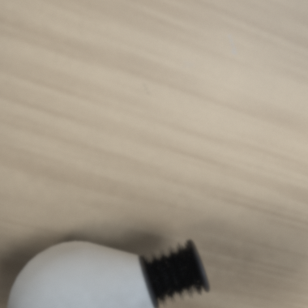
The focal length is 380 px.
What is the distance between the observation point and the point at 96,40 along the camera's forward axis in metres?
0.089

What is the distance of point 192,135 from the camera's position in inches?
3.91

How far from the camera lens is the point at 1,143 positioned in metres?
0.092

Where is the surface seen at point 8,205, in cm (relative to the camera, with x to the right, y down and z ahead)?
(-3.8, 1.3, 9.7)

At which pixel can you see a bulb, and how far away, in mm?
[92, 303], 77 mm

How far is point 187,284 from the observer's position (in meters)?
0.088

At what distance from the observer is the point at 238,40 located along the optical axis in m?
0.094

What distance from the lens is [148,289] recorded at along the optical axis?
0.279 ft

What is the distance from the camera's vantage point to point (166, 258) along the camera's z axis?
0.297ft

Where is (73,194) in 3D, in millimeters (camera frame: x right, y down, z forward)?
(-21, 11, 99)

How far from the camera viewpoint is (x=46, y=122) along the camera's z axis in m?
0.092
